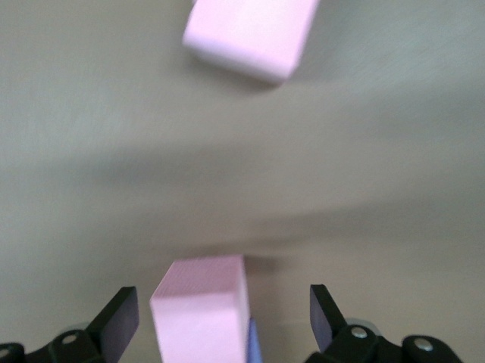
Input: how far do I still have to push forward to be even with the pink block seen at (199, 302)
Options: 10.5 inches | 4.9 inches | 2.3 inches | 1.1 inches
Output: 1.1 inches
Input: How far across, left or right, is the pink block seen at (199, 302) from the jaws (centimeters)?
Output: Left by 1.9 centimeters
